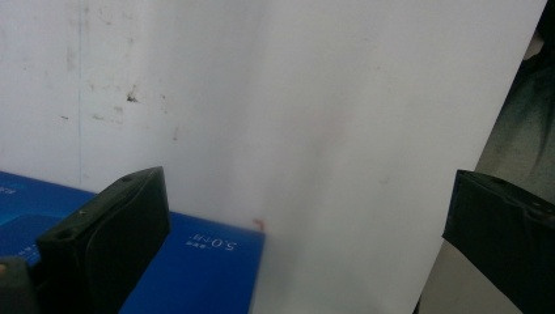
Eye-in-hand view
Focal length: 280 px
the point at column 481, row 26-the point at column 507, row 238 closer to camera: The point at column 507, row 238
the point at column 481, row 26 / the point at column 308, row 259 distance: 205 mm
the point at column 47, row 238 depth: 55 mm
